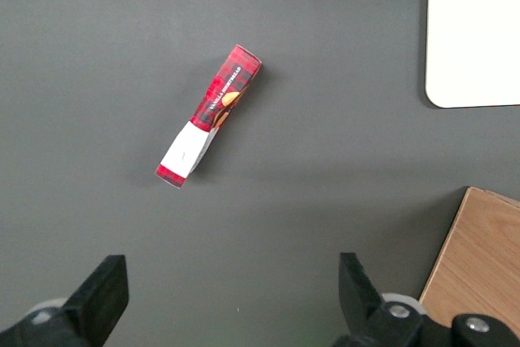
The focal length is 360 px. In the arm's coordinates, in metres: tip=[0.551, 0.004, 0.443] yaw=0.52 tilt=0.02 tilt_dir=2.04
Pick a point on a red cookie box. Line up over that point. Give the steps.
Red cookie box: at (210, 114)
Where the gripper would land: (248, 133)
Error right in the image ≈ -0.049 m
Error up in the image ≈ 0.037 m
Image right, in the arm's axes = (cos(yaw), sin(yaw)) = (cos(0.52), sin(0.52)) = (0.868, 0.497)
Image up, in the arm's axes = (-sin(yaw), cos(yaw)) = (-0.497, 0.868)
Move = error right × image right + error up × image up = -0.049 × (0.868, 0.497) + 0.037 × (-0.497, 0.868) = (-0.061, 0.008) m
New position = tip + move = (0.551, 0.004) + (-0.061, 0.008) = (0.490, 0.012) m
Distance to move = √((-0.061)² + 0.008²) = 0.062 m
Already lined up (within 0.02 m)? 0.062 ≥ 0.02, so no
